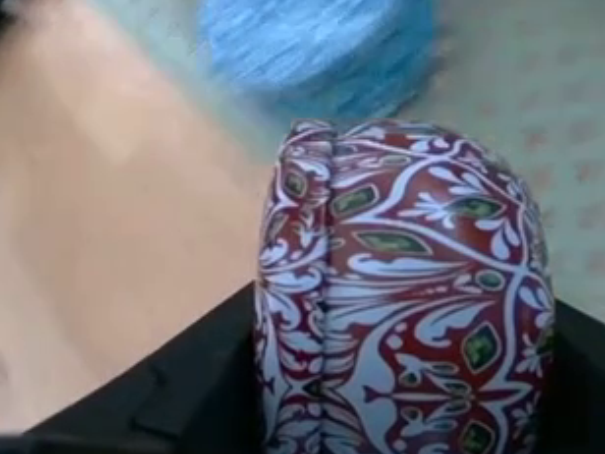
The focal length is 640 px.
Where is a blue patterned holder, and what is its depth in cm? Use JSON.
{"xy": [319, 28], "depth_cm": 15.3}
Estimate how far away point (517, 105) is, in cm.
16.4
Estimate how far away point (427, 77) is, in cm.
17.5
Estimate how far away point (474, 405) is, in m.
0.078
